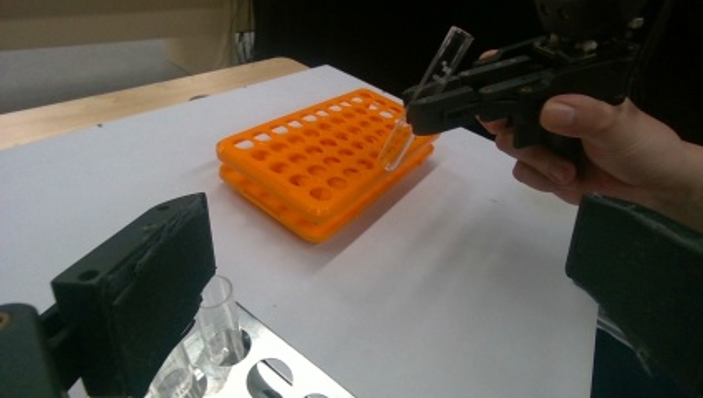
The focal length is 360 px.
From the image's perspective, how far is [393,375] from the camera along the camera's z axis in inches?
9.27

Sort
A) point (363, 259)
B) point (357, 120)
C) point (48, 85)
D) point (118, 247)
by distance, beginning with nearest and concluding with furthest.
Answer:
point (118, 247)
point (363, 259)
point (357, 120)
point (48, 85)

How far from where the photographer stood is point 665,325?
0.067 meters

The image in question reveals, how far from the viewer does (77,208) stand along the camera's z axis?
28.6cm

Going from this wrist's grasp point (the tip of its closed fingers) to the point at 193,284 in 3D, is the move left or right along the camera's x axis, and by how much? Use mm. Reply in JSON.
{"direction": "left", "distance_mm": 45}

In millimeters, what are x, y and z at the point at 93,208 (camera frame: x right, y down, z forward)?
(-209, 7, 290)

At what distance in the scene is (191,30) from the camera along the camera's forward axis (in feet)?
5.336

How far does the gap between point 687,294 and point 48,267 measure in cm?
32.2

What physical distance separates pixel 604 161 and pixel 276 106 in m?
0.384

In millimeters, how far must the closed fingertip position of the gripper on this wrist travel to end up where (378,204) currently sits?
260

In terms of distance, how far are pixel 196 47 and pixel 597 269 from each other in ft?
7.143

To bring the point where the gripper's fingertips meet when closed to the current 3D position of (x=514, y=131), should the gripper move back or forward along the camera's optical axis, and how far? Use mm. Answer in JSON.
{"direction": "forward", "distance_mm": 117}

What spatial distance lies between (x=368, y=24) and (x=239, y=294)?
120.7 centimetres

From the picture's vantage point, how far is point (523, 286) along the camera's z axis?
0.322m

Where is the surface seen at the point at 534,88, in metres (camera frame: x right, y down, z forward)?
(0.106, -0.064, 0.206)

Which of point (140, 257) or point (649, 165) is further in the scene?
point (649, 165)

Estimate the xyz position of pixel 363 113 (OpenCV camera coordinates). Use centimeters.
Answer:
(1.5, -10.1, 42.6)

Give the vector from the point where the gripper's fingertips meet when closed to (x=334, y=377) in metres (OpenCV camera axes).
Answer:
(-0.021, 0.111, 0.115)

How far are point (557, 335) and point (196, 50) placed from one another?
2109 mm

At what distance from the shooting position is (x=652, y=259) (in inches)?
2.74

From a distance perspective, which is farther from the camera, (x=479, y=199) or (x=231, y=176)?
(x=479, y=199)

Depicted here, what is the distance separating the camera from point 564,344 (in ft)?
0.928

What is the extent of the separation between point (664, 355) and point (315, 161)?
10.88 inches

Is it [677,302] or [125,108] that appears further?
[125,108]

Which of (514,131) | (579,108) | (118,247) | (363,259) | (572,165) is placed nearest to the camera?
(118,247)

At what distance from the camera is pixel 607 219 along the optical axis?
80mm

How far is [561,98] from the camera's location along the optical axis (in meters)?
0.204
